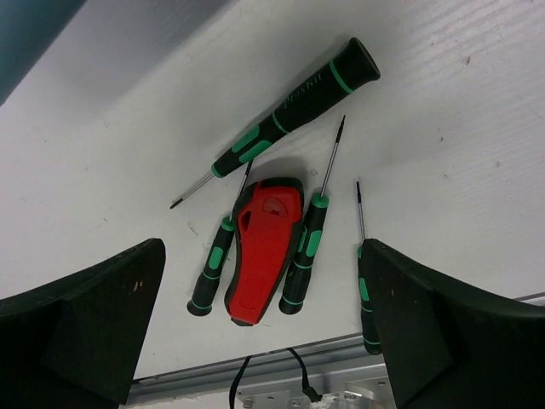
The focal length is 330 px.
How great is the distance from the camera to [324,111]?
0.496ft

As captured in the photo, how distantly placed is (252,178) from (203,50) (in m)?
0.072

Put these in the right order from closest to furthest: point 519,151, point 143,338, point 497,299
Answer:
1. point 497,299
2. point 143,338
3. point 519,151

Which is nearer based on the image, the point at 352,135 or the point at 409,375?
the point at 409,375

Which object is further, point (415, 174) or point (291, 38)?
point (415, 174)

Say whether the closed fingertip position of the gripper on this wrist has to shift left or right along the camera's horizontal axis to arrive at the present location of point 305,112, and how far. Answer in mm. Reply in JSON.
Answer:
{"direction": "right", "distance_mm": 20}

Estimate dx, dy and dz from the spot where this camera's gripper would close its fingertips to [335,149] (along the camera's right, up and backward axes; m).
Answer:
(0.037, 0.047, -0.021)

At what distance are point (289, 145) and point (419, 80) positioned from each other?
0.068m

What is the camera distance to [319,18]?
0.140 meters

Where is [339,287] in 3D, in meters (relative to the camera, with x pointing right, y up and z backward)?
(0.046, -0.056, -0.237)

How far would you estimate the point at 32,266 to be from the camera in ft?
0.946

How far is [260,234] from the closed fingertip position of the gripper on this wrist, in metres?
0.043

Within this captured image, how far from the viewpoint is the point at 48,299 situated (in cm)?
7.9

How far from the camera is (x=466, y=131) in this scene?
0.157 metres

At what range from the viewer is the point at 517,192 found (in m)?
0.171

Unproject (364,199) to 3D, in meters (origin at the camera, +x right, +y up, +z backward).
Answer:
(0.051, 0.005, -0.190)

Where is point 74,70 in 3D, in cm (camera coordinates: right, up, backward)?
(-10.5, 7.3, -17.2)

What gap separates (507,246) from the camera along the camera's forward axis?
0.630ft

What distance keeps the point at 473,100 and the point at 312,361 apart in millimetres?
255

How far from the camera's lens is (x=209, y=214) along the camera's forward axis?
0.216 meters

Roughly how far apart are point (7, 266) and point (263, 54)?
30.1 centimetres

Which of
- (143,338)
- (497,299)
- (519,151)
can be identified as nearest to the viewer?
(497,299)

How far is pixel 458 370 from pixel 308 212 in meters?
0.128

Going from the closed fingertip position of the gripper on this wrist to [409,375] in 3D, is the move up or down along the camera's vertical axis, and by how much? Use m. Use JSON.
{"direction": "down", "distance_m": 0.033}

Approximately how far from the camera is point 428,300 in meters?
0.084

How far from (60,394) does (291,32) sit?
0.493 feet

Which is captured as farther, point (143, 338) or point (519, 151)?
point (519, 151)
